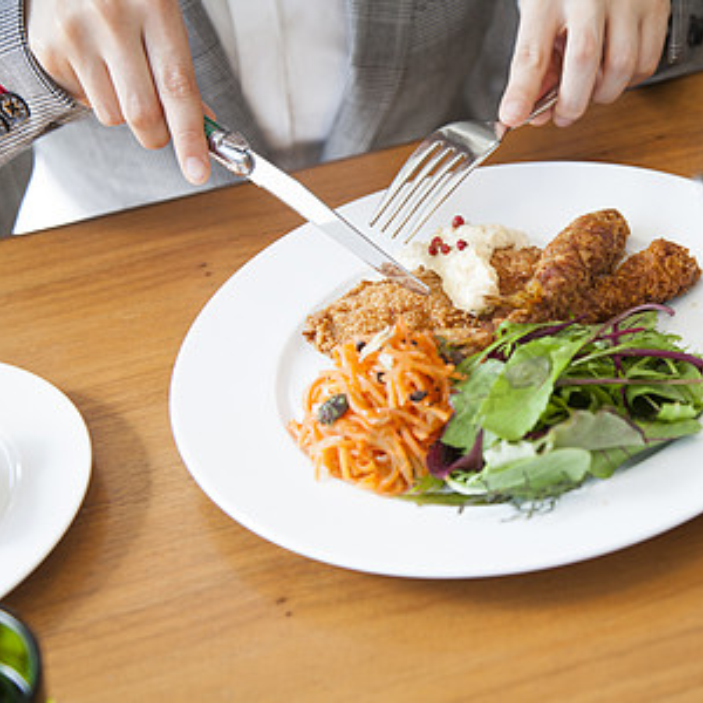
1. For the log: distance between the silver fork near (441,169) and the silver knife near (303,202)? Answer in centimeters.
~7.9 cm
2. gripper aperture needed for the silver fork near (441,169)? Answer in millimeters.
~28 mm
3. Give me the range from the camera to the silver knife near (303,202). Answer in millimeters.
~730 mm
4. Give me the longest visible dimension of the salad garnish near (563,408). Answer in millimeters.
~130 mm
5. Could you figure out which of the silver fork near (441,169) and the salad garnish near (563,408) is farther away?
The silver fork
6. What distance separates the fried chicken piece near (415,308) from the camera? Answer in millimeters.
~750 mm
